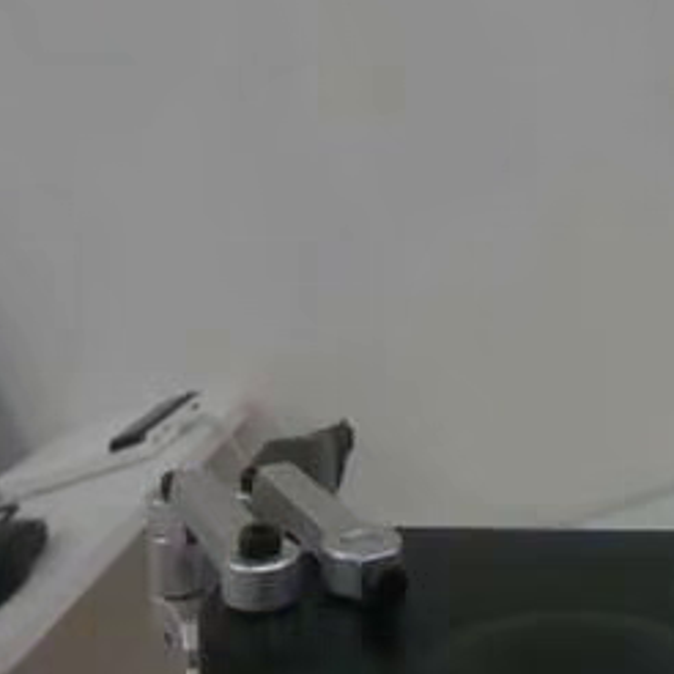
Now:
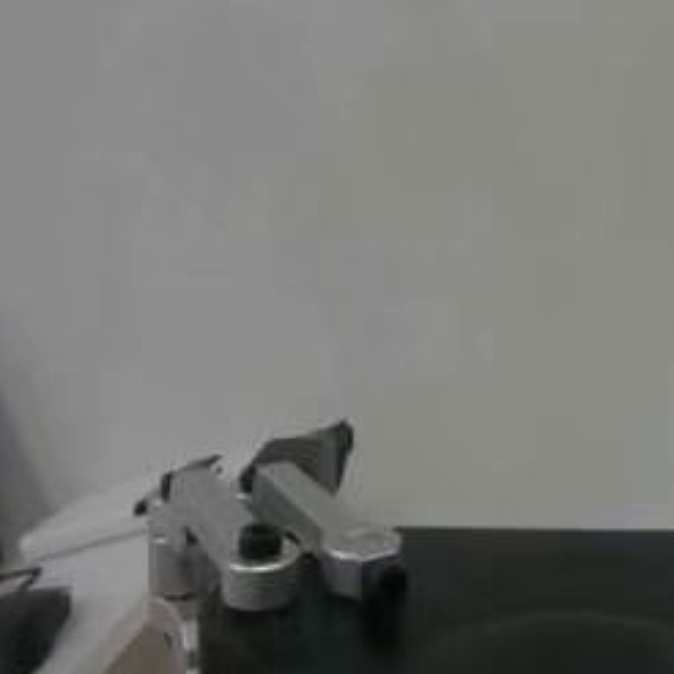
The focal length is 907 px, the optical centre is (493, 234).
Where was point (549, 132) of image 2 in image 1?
[518, 65]
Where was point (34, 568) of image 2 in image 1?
[11, 505]
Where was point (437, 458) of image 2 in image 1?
[410, 393]
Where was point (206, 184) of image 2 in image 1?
[174, 123]
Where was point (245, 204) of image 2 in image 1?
[213, 141]
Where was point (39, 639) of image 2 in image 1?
[16, 569]
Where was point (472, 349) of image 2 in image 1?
[444, 283]
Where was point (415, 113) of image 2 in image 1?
[382, 47]
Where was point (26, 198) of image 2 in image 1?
out of view
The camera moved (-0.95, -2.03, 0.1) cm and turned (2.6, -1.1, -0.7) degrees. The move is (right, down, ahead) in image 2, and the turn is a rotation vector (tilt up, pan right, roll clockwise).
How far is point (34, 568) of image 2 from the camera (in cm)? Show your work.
In image 1: (11, 505)
Lens distortion: small
Without the rotation = (11, 505) rotated by (-2.6, 1.1, 0.7) degrees = (23, 542)
Disparity in y = 542 - 568 = -26 px
Pixels from centre = 542 - 234 = 308 px
Depth = (focal length * move down - pixels from centre * move ahead) / disparity = (907 * (-2.03) - 308 * 0.1) / (-26) = (-1841.21 - 30.8) / (-26) = -1872.01 / (-26) = 72.0 cm
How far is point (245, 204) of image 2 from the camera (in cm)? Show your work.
In image 1: (213, 141)
Lens distortion: small
Without the rotation = (213, 141) rotated by (-2.6, 1.1, 0.7) degrees = (234, 180)
Disparity in y = 180 - 204 = -24 px
Pixels from centre = 180 - 234 = -54 px
Depth = (focal length * move down - pixels from centre * move ahead) / disparity = (907 * (-2.03) - (-54) * 0.1) / (-24) = (-1841.21 - (-5.4)) / (-24) = -1835.81 / (-24) = 76.5 cm
